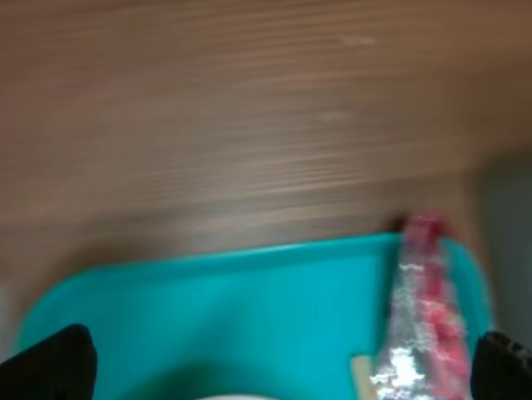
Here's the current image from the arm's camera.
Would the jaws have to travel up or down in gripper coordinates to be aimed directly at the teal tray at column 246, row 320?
Shift down.

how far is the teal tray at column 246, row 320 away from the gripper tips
My estimate: 211 millimeters.

